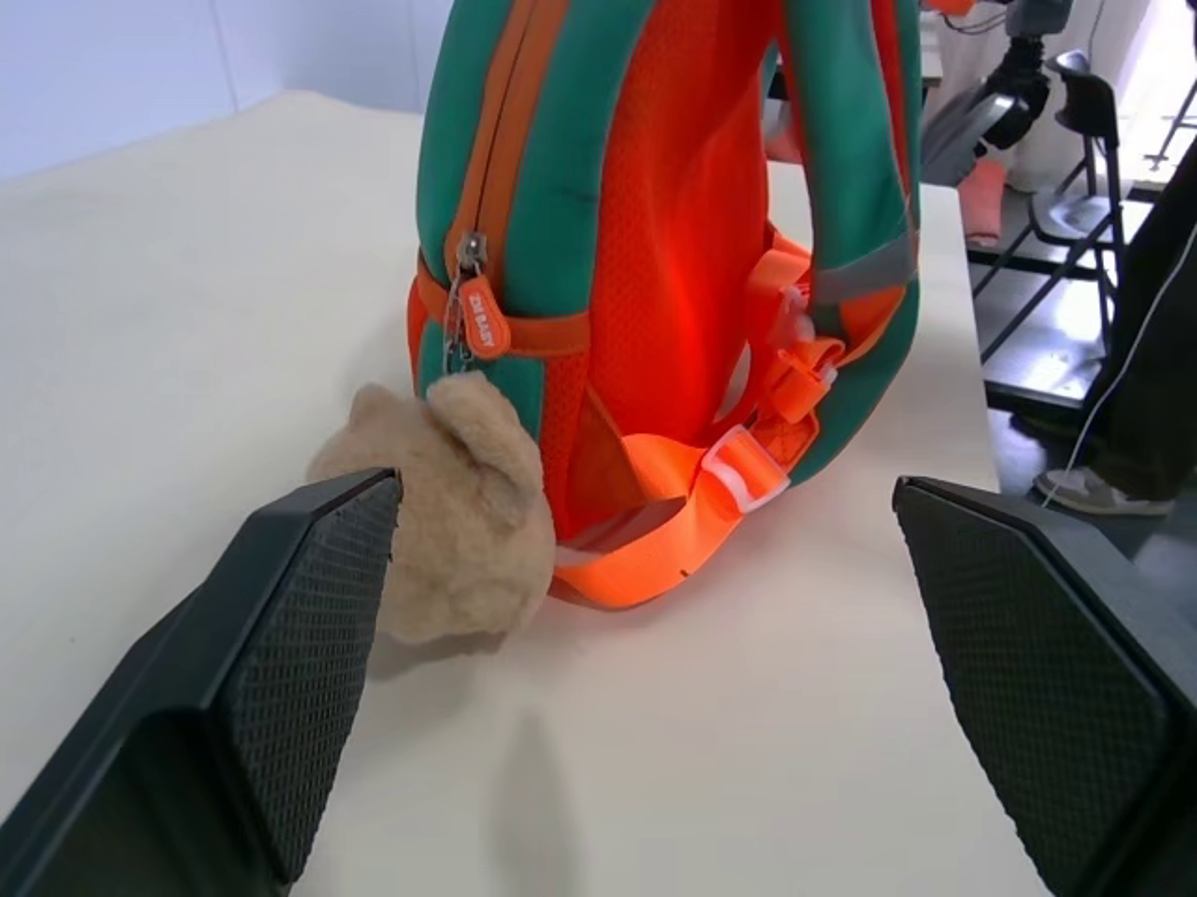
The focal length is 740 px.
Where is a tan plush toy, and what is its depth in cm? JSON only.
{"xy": [472, 552], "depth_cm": 18.3}
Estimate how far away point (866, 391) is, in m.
0.254
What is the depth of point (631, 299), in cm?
21.9
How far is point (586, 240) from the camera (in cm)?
18.7
